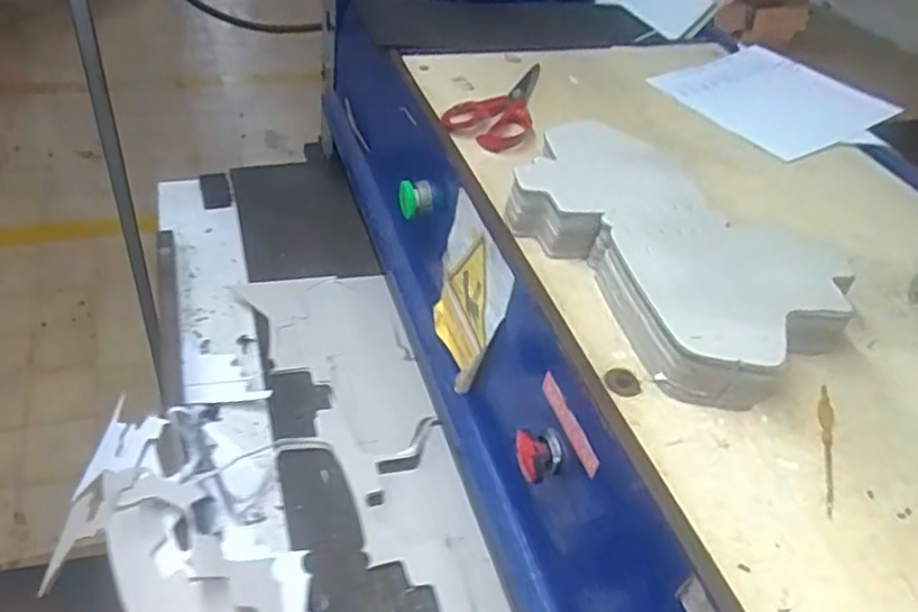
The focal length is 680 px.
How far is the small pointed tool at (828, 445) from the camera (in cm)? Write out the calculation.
Opposite edges: (827, 386), (826, 513)
Physical span parallel to the image plane ≈ 7.9 cm
Span in pixels = √((827 - 826)² + (513 - 386)²) = 127 px
Depth = focal length · physical span / span in pixels = 680 · 7.9 / 127 = 42.3 cm
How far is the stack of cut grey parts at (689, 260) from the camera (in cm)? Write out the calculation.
Opposite edges: (515, 167), (827, 350)
Physical span parallel to the image plane ≈ 28.0 cm
Span in pixels = √((827 - 515)² + (350 - 167)²) = 362 px
Depth = focal length · physical span / span in pixels = 680 · 28.0 / 362 = 52.6 cm
